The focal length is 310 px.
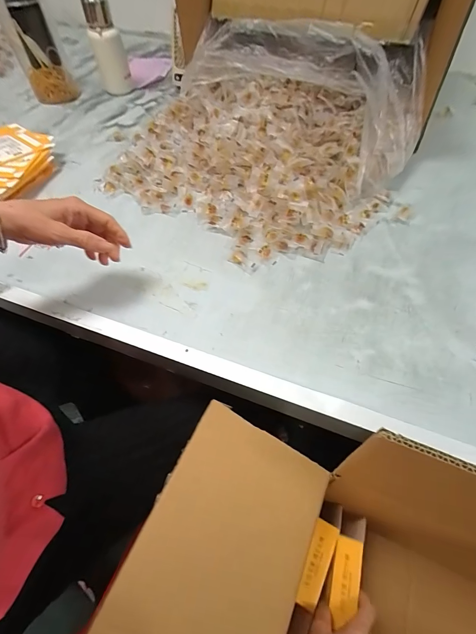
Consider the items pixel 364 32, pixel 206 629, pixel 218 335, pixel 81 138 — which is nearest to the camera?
pixel 206 629

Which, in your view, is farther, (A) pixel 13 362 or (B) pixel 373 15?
(B) pixel 373 15

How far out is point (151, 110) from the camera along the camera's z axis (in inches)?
32.84

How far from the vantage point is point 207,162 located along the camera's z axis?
0.612 meters

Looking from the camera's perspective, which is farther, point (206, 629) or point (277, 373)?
point (277, 373)

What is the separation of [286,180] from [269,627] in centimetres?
60.8

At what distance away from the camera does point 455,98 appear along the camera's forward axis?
86.0 cm

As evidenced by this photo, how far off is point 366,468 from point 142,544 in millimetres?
239

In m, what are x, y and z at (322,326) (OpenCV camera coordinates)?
(0.120, 0.016, 0.433)

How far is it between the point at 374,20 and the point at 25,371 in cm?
93.6

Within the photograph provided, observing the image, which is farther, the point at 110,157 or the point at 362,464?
the point at 110,157

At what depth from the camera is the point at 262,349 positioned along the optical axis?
1.365 ft

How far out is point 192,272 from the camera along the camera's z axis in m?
0.509

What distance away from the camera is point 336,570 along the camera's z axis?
392mm

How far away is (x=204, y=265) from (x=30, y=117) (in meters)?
0.781

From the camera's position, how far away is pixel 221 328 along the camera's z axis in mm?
440

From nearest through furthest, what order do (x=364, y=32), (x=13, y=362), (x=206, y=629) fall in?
1. (x=206, y=629)
2. (x=13, y=362)
3. (x=364, y=32)

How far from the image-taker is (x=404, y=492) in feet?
1.034

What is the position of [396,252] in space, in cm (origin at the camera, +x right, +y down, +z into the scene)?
(26.6, -10.5, 51.6)

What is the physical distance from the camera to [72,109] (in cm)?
86.1

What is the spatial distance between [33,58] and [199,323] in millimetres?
842

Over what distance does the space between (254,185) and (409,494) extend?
0.523m

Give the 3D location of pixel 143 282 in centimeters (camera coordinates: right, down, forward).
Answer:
(-14.3, -4.9, 49.6)
